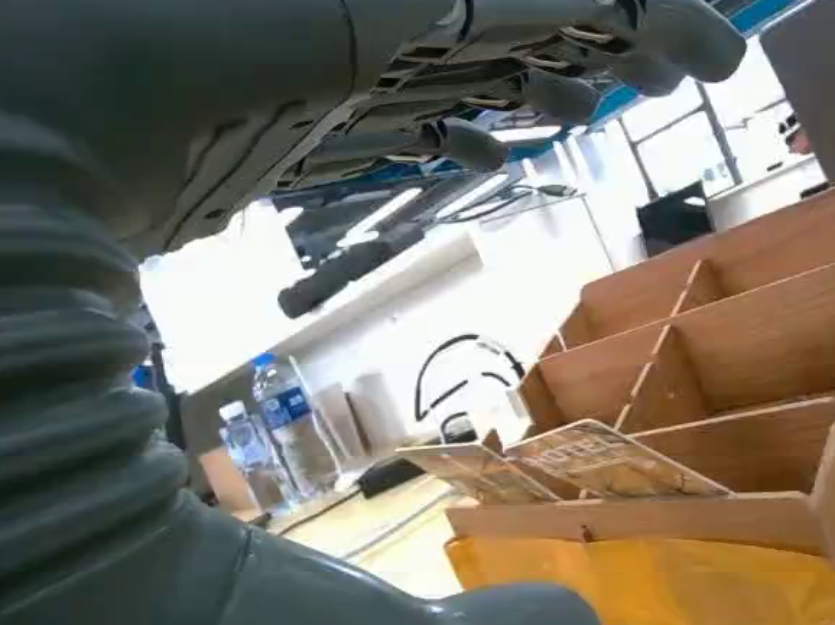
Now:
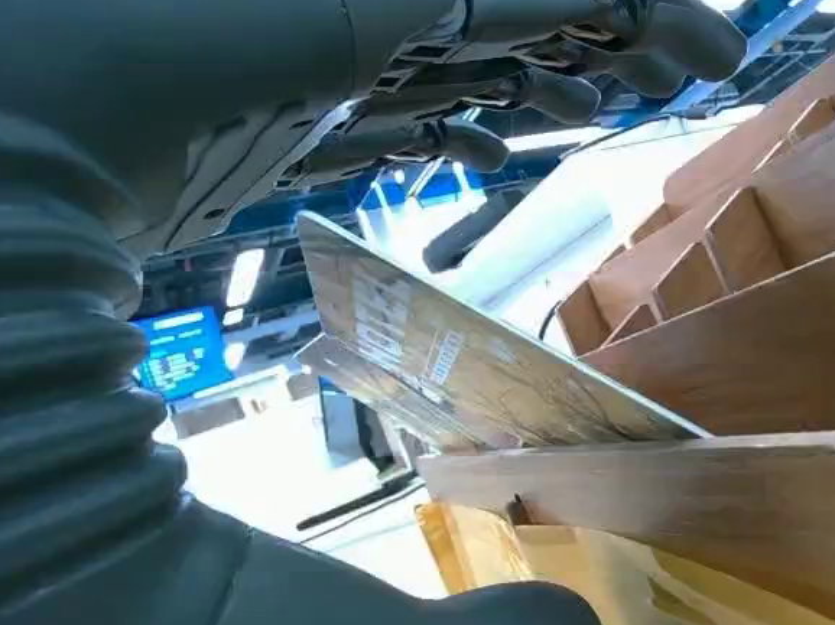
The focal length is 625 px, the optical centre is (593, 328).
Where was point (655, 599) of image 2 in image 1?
[691, 565]
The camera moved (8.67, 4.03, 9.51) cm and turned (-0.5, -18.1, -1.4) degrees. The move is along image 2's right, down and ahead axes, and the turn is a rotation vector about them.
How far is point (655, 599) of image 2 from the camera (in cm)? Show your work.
Match in image 1: (691, 565)
Lens distortion: small
Without the rotation = (691, 565) rotated by (0.5, 18.1, 1.4) degrees = (904, 589)
Shift in x = 904 - 655 = 249 px
Pixels from centre = 904 - 593 = 311 px
Depth = (focal length * move right - pixels from centre * move ahead) / shift = (625 * 8.67 - 311 * 9.51) / 249 = (5418.75 - 2957.61) / 249 = 2461.14 / 249 = 9.9 cm
